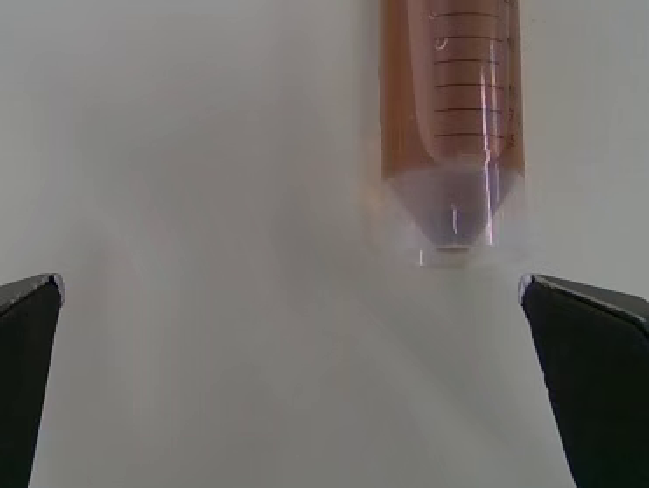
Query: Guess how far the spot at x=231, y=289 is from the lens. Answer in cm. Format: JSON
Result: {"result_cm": 14.5}
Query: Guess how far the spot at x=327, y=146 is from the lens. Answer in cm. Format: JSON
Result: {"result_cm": 15.3}
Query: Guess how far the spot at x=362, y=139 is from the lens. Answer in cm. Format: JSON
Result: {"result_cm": 15.4}
